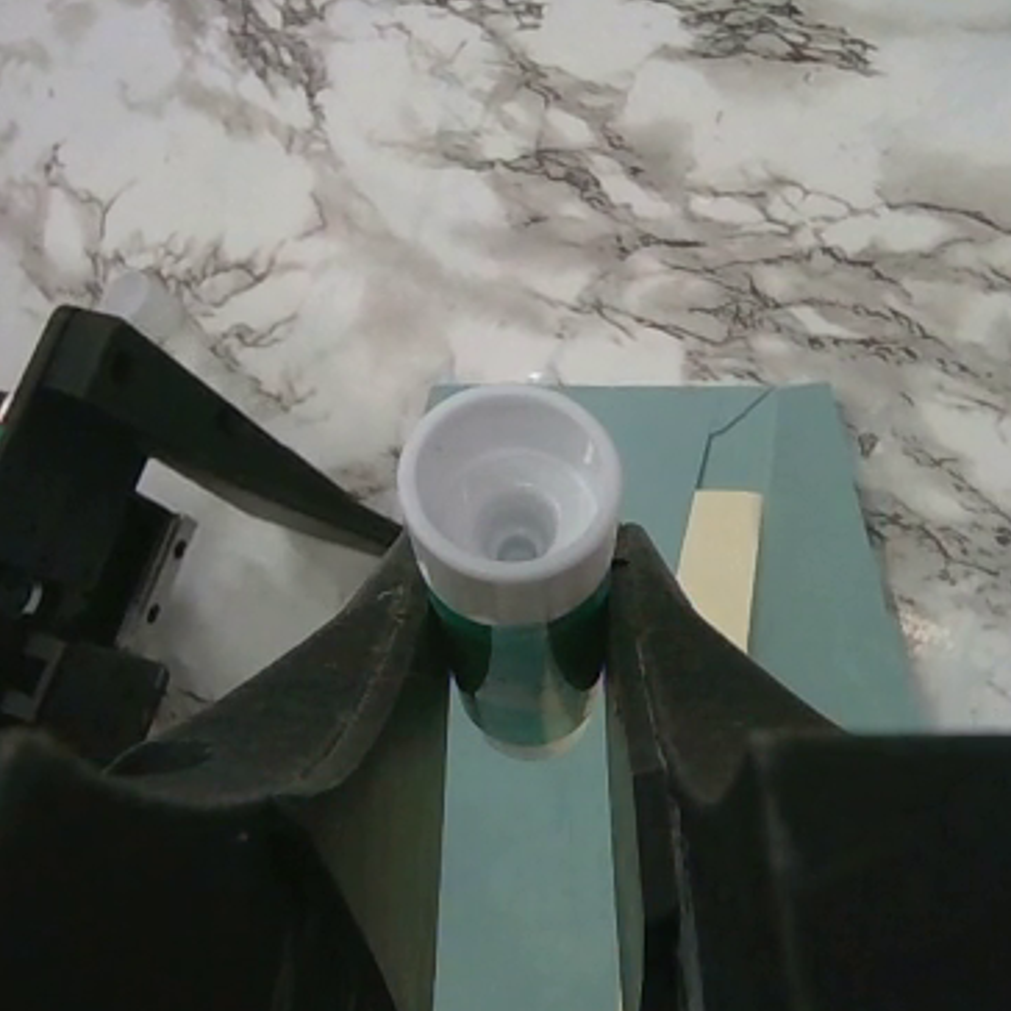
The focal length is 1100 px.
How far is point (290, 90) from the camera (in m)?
0.420
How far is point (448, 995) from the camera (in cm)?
27.7
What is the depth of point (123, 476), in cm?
27.7
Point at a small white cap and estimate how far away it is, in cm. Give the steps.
Location: (509, 484)
Edge pixels: (509, 387), (509, 623)
Span in the image = 623 − 387 = 236 px
True span ≈ 2.4 cm
Distance from the camera = focal length × true span ÷ span in the image = 1100 × 2.4 ÷ 236 = 11.2 cm
